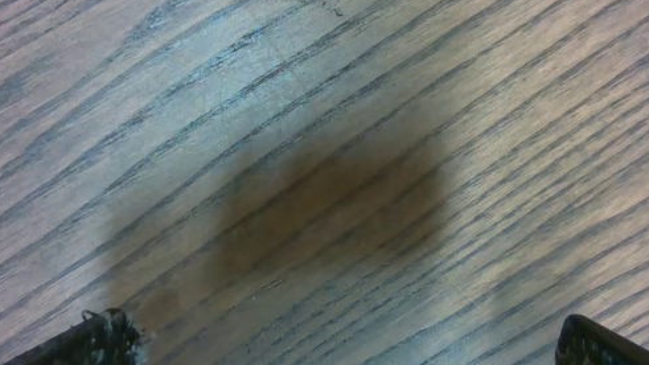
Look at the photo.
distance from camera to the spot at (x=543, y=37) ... 12.9 centimetres.
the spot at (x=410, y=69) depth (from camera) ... 12.8 centimetres.
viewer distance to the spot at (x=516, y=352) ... 13.6 centimetres.
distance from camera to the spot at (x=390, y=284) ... 13.2 centimetres.
